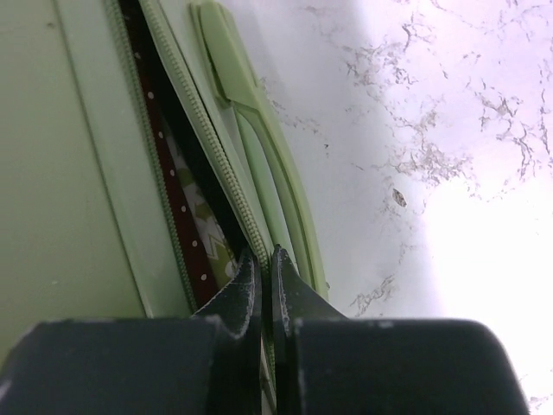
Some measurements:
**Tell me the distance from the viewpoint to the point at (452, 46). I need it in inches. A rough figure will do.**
7in

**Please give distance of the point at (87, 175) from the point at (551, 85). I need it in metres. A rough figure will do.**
0.23m

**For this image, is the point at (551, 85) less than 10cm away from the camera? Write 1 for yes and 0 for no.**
0

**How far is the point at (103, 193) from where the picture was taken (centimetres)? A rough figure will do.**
13cm

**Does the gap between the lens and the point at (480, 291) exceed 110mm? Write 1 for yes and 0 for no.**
1

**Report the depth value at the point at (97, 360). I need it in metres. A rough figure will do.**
0.03m

